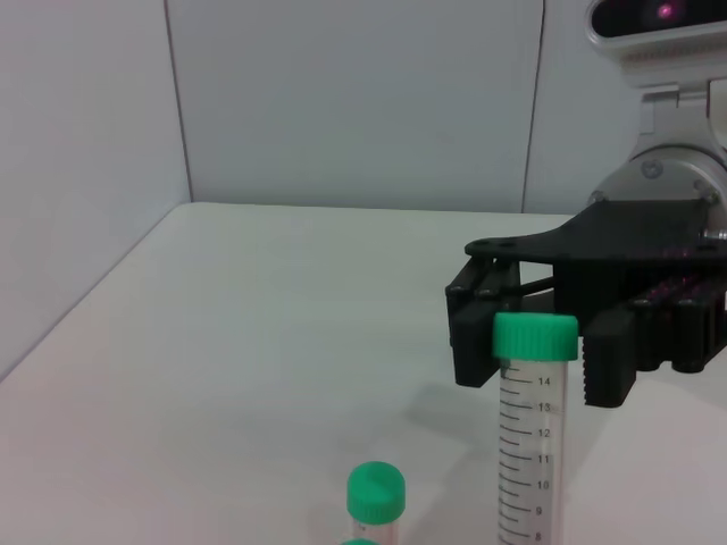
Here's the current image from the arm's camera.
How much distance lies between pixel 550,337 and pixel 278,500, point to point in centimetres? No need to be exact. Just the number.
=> 23
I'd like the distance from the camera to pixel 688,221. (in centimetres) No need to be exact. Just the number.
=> 27
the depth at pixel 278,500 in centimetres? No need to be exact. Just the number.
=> 39
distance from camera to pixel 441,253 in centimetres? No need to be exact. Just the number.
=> 66
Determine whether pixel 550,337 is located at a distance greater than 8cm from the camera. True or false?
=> True
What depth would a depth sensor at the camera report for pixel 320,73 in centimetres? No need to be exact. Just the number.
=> 71
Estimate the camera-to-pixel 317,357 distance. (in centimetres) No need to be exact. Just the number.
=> 51
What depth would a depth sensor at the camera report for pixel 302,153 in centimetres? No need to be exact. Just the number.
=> 75
